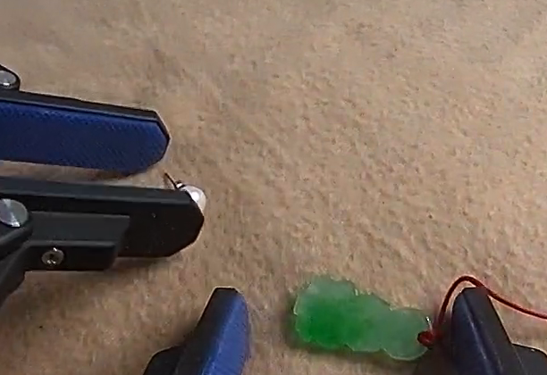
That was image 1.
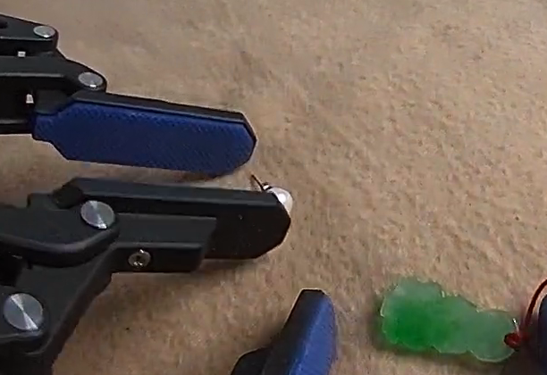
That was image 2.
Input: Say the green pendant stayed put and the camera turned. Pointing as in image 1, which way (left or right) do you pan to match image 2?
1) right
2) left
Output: 2)
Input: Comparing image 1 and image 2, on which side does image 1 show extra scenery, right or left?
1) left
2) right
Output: 2)
